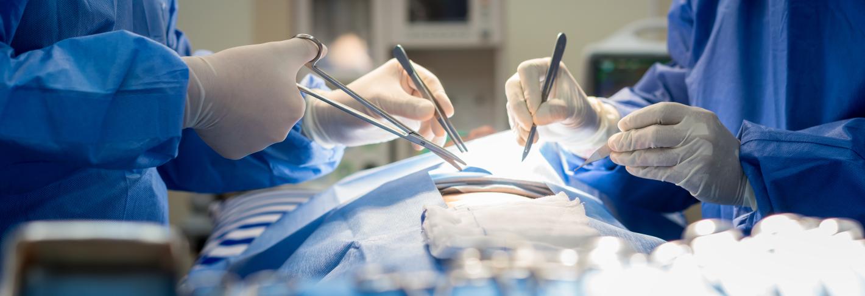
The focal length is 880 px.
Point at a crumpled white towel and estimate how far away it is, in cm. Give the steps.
Pixel: (507, 225)
Edge pixels: (424, 230), (586, 220)
Size in pixels = √((586 − 424)² + (230 − 220)²) = 162 px
Real size ≈ 14.6 cm
Depth = focal length × real size / size in pixels = 880 × 14.6 / 162 = 79.3 cm
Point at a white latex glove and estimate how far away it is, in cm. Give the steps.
Pixel: (385, 97)
Edge pixels: (304, 123), (446, 95)
Size in pixels = √((446 − 304)² + (123 − 95)²) = 145 px
Real size ≈ 17.1 cm
Depth = focal length × real size / size in pixels = 880 × 17.1 / 145 = 103.8 cm
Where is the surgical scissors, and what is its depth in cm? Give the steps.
Pixel: (374, 108)
Edge pixels: (293, 37), (461, 169)
Size in pixels = √((461 − 293)² + (169 − 37)²) = 214 px
Real size ≈ 22.7 cm
Depth = focal length × real size / size in pixels = 880 × 22.7 / 214 = 93.3 cm
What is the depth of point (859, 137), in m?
0.86
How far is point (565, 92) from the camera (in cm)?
99.1
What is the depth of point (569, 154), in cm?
111.3
